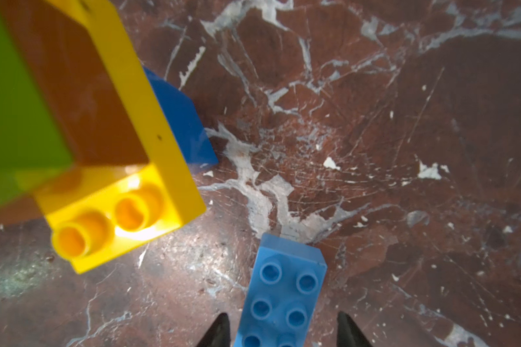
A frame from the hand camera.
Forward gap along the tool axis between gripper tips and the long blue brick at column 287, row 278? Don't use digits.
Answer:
One centimetre.
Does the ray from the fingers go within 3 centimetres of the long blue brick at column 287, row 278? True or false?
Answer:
True.
